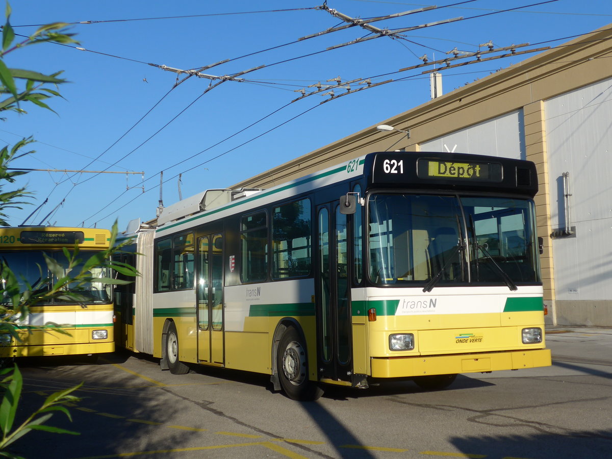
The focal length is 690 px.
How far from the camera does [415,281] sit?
7930mm

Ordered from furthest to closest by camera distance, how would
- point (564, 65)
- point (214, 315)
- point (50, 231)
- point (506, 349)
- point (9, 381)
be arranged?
1. point (564, 65)
2. point (50, 231)
3. point (214, 315)
4. point (506, 349)
5. point (9, 381)

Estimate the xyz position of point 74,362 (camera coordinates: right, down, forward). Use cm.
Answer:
(-547, 315, 1623)

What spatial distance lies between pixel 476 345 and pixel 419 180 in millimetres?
2069

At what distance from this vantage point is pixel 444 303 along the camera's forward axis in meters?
8.02

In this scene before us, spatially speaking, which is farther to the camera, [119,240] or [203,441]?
[203,441]

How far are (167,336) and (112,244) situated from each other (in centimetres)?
1170

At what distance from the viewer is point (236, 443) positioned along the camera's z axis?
6.69 metres

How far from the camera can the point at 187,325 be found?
42.8 ft

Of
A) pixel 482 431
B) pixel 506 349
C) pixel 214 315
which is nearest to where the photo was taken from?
pixel 482 431

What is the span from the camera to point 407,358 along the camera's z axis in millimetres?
7680

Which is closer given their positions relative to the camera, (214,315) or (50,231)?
(214,315)

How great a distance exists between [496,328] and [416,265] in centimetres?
133

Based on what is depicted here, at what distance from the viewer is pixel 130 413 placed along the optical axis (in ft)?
28.5

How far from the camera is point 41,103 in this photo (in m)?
2.84

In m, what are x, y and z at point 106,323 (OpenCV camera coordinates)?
(-4.24, 1.99, 14.59)

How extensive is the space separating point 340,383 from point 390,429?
1234 mm

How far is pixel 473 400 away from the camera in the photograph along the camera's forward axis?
28.9 feet

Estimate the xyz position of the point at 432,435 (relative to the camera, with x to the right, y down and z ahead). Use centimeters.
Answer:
(123, 200, 665)

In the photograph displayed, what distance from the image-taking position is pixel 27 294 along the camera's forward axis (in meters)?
2.89

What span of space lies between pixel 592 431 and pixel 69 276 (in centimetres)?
559

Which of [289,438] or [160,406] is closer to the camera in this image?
[289,438]

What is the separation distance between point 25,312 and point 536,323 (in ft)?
23.2
